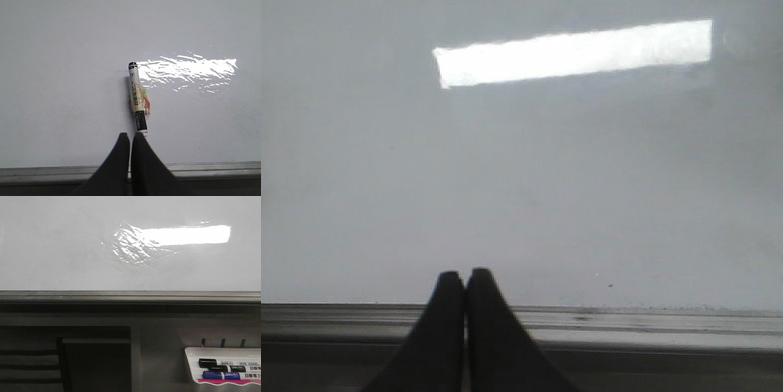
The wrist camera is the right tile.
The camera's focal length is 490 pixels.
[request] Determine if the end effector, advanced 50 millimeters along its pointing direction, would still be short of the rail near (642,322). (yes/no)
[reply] Yes.
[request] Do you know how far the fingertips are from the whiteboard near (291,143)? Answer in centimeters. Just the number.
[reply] 22.6
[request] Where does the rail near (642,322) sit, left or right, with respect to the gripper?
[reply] right
